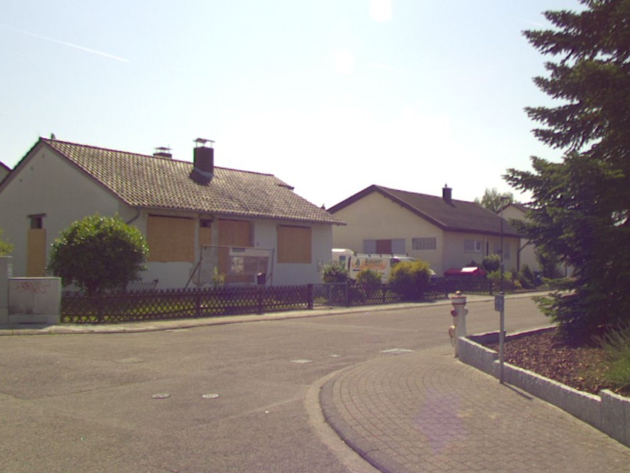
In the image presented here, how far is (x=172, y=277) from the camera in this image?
2466 centimetres

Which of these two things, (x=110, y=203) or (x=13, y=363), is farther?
(x=110, y=203)

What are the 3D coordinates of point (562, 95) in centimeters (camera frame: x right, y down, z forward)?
(468, -259, 1242)

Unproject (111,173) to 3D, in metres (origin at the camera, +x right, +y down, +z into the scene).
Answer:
(-7.46, -2.23, 25.22)

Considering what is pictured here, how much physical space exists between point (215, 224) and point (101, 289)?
24.3ft

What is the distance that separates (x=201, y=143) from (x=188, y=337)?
18.2 m

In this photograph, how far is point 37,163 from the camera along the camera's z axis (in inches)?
1038

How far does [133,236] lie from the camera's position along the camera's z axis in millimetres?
20788

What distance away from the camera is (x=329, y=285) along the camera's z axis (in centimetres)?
2605

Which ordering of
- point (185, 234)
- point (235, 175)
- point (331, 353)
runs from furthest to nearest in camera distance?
point (235, 175) → point (185, 234) → point (331, 353)

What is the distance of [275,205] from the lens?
98.4 feet

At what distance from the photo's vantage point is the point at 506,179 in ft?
41.2

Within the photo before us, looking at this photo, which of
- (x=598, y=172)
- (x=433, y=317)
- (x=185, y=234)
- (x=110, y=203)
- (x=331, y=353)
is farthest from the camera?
(x=185, y=234)

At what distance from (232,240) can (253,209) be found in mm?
1512

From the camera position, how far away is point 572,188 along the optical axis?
38.0 feet

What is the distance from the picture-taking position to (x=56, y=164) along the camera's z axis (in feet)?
84.1

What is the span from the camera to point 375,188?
43.3 metres

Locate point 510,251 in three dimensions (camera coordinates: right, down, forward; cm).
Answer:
(1486, 110, 4997)

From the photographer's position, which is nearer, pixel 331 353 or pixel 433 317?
pixel 331 353

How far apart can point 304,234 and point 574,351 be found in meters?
22.0

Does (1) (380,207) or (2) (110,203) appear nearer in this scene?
(2) (110,203)

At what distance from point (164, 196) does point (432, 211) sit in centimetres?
2278

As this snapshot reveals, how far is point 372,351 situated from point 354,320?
6.72m
